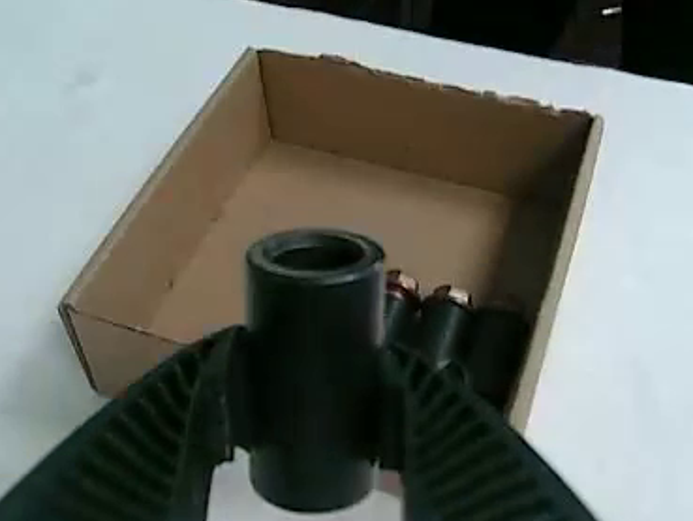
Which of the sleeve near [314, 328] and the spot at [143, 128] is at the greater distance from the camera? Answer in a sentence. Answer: Of the two, the sleeve near [314, 328] and the spot at [143, 128], the farther is the spot at [143, 128].
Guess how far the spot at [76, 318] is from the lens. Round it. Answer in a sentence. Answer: Seen from the camera, the spot at [76, 318] lies at a depth of 0.28 meters.
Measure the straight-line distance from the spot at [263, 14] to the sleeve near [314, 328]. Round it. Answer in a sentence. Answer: The Euclidean distance from the spot at [263, 14] to the sleeve near [314, 328] measures 0.38 meters.
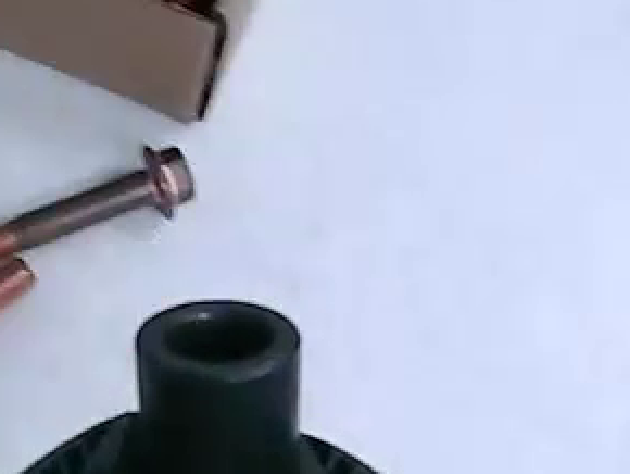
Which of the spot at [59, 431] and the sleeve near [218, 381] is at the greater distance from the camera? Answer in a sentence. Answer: Of the two, the spot at [59, 431] and the sleeve near [218, 381], the farther is the spot at [59, 431].
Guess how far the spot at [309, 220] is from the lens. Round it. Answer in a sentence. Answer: Seen from the camera, the spot at [309, 220] lies at a depth of 0.27 meters.
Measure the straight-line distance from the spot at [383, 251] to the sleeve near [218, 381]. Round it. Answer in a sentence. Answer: The Euclidean distance from the spot at [383, 251] to the sleeve near [218, 381] measures 0.16 meters.
